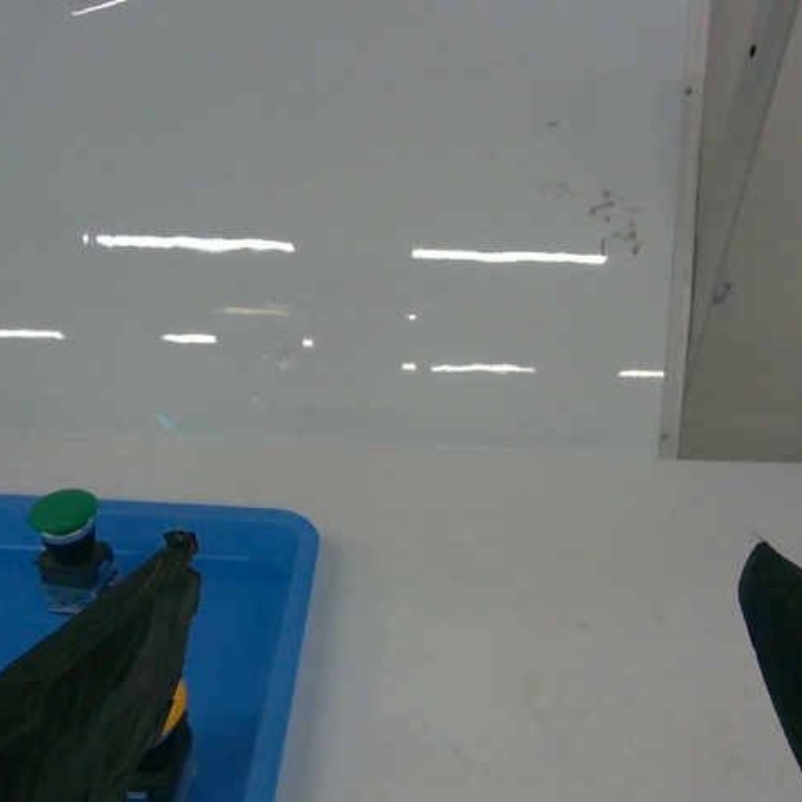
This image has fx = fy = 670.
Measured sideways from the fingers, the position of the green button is 216mm left.
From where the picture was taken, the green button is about 393mm away.
